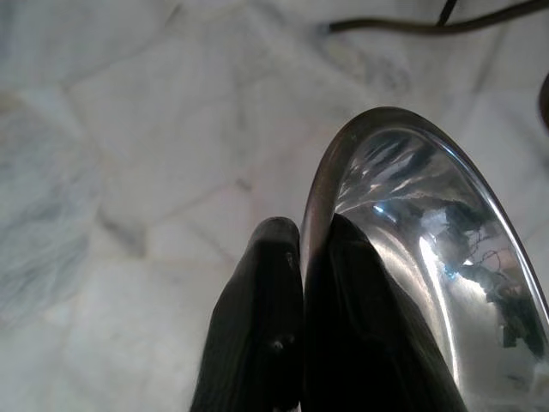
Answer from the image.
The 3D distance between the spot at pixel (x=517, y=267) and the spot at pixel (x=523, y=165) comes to 31.4 inches.
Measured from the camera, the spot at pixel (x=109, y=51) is 30.8 inches away.
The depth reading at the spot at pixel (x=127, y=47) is 30.8 inches.
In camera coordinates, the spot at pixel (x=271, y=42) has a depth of 30.7 inches.
